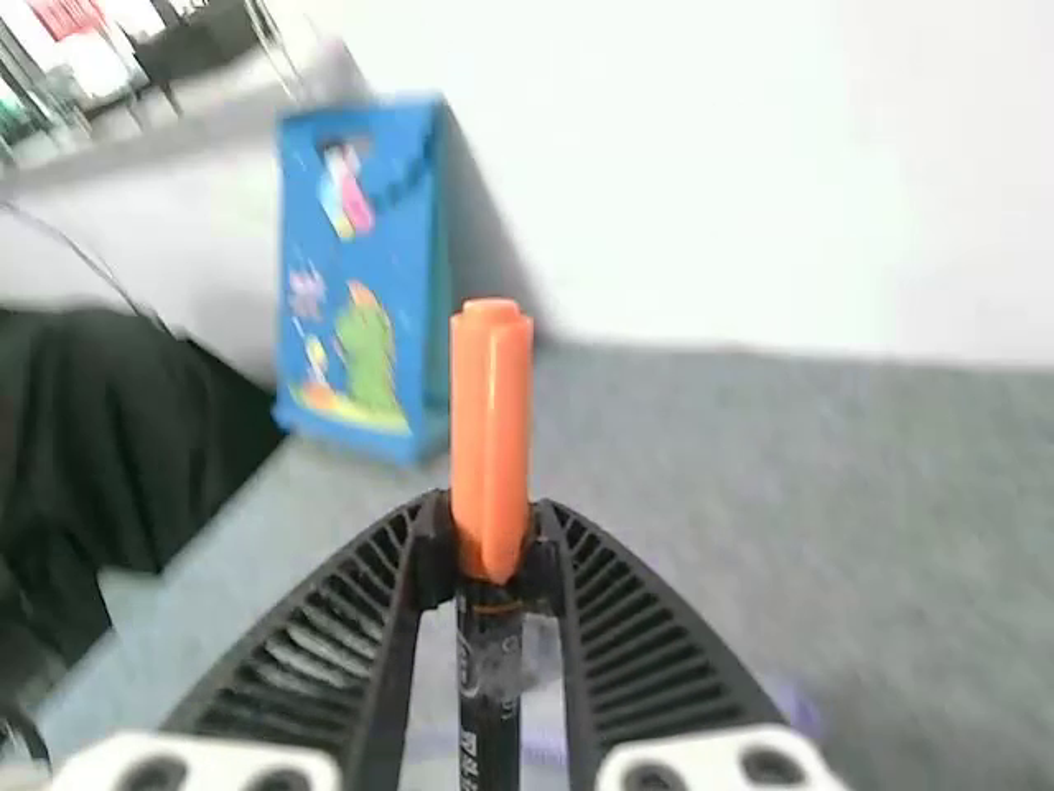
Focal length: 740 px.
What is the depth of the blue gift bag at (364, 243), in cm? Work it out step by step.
Real size ≈ 26.9 cm
Edges: (361, 448), (367, 107)
Size in the image = sqrt((367 - 361)^2 + (448 - 107)^2) = 341 px
Distance = focal length * real size / size in the image = 740 * 26.9 / 341 = 58.4 cm
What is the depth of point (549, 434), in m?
0.562
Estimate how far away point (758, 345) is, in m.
0.534
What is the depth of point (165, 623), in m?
0.581
